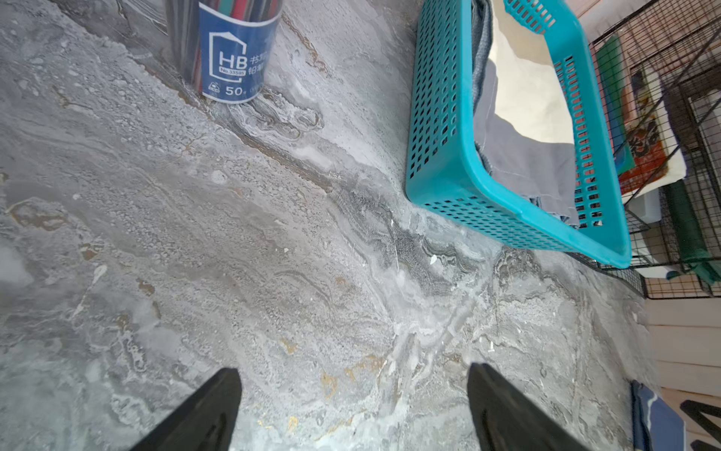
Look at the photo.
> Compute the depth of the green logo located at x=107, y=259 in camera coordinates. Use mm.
no green logo visible
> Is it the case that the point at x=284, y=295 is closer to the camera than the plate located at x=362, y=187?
plate not visible
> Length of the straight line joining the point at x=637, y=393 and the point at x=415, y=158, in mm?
about 524 mm
